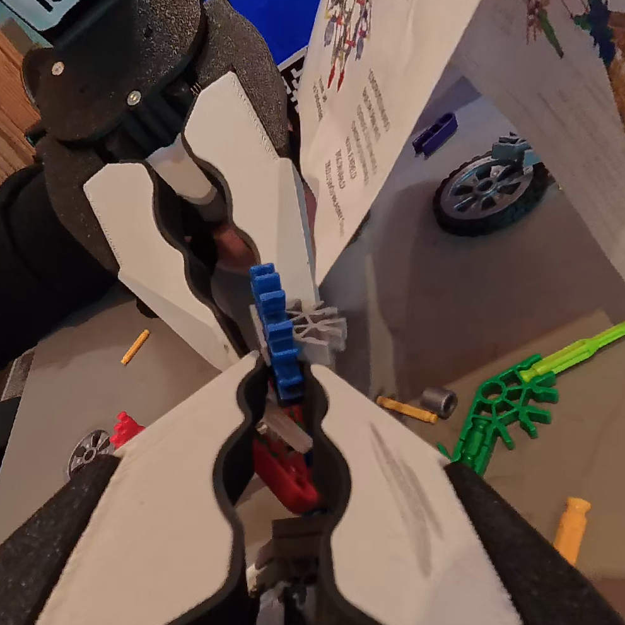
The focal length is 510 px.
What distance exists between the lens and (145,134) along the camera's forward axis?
20.2 centimetres

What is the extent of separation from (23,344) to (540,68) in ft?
1.224

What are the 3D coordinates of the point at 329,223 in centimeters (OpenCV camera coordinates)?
(0.4, -1.9, 13.2)

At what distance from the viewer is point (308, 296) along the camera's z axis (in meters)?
0.160

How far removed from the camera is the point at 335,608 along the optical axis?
6.5cm

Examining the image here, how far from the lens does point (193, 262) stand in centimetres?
17.3

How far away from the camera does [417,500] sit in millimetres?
82

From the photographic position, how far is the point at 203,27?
0.195 m

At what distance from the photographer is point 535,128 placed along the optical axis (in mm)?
194

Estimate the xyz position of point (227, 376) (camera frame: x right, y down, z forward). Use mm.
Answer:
(-20, 17, 119)

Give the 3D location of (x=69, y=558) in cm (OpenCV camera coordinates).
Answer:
(-3.6, 3.7, 6.7)

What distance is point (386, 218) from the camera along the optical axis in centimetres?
27.0

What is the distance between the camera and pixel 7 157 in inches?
29.35
